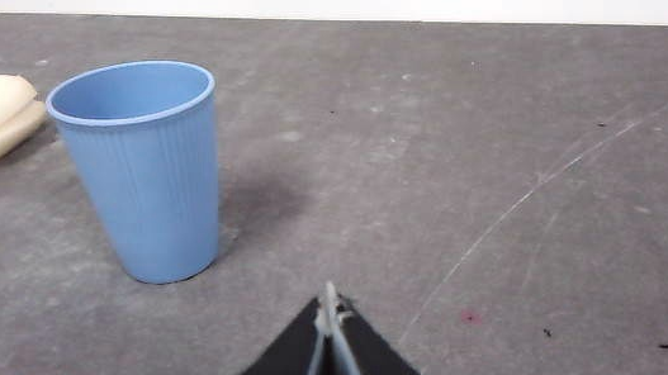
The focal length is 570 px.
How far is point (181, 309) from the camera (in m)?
0.310
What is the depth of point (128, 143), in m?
0.253
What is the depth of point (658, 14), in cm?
67.0
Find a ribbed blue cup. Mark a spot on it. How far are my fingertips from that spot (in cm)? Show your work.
Where the fingertips would meet: pixel (328, 311), depth: about 13.4 cm
Ribbed blue cup: pixel (134, 123), depth: about 24.7 cm
Forward = object depth - fingertip depth = 24.7 - 13.4 = 11.3 cm
Right of the fingertips: about -8.4 cm
Down from the fingertips: about -5.9 cm
Distance = sqrt(forward^2 + right^2 + down^2) = sqrt(11.3^2 + (-8.4)^2 + (-5.9)^2) = 15.3 cm
